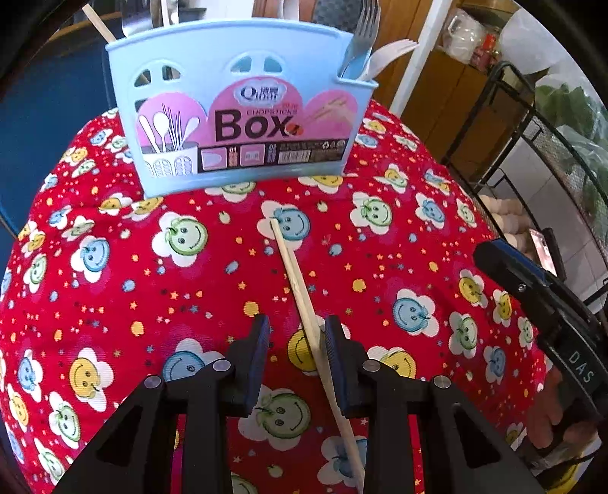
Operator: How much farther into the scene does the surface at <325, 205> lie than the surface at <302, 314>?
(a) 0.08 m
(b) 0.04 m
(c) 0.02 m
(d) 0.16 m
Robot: (b) 0.04 m
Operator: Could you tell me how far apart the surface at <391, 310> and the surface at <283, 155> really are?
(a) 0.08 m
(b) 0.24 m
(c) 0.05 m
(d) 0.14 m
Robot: (d) 0.14 m
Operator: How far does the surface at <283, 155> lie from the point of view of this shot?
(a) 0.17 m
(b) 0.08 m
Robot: (a) 0.17 m
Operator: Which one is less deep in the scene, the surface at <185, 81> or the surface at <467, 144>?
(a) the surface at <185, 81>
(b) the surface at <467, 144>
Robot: (a) the surface at <185, 81>
